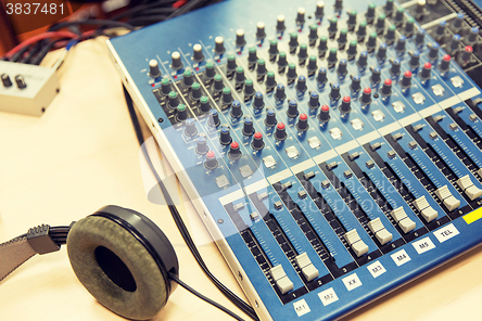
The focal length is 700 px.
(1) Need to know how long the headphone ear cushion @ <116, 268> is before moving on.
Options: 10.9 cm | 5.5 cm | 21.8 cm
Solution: 10.9 cm
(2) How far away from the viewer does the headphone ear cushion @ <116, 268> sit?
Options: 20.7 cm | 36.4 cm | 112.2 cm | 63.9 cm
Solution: 63.9 cm
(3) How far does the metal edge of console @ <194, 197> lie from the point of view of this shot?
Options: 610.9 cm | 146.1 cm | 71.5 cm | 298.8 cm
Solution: 71.5 cm
